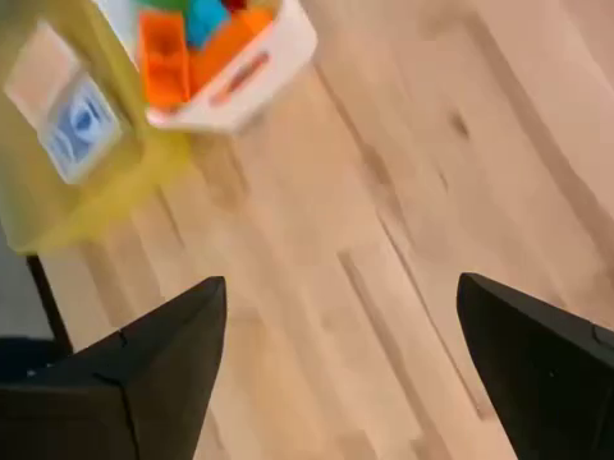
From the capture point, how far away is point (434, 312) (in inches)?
12.28

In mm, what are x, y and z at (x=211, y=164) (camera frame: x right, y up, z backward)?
(-87, 60, -380)

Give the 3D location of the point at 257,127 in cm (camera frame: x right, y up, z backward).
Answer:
(-4.3, 8.9, -36.1)

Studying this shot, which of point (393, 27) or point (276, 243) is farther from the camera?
point (276, 243)

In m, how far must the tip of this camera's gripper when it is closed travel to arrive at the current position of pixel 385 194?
0.22

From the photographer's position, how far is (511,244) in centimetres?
29.1

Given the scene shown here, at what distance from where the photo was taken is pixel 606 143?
0.878 ft

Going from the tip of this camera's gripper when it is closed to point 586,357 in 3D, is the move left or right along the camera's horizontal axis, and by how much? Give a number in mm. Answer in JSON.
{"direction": "right", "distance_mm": 32}

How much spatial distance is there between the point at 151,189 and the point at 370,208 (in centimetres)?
20.7

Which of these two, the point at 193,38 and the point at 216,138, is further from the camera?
the point at 216,138

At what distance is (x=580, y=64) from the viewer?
0.27 metres

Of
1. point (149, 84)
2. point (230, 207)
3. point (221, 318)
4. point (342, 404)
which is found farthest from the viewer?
point (230, 207)

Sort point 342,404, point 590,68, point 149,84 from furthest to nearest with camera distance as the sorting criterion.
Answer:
point 342,404, point 149,84, point 590,68

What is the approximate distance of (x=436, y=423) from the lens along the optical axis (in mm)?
314

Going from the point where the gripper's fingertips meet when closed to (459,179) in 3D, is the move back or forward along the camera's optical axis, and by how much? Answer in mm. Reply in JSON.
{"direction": "forward", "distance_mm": 193}

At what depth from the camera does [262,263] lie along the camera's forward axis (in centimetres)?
36.3

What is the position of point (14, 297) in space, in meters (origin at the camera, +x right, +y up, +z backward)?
(-1.230, -0.283, -1.749)

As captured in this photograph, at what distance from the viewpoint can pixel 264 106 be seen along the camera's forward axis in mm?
357

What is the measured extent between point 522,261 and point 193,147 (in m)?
0.29

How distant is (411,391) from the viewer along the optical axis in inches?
12.60

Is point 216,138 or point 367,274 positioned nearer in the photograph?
point 367,274

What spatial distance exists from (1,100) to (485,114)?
482 mm

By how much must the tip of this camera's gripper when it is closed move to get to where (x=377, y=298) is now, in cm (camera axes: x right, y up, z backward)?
(4.4, -3.6, -21.8)

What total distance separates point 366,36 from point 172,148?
0.18m

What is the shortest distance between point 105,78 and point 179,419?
0.42m

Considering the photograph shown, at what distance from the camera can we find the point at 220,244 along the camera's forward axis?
1.243ft

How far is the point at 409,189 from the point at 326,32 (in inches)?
5.72
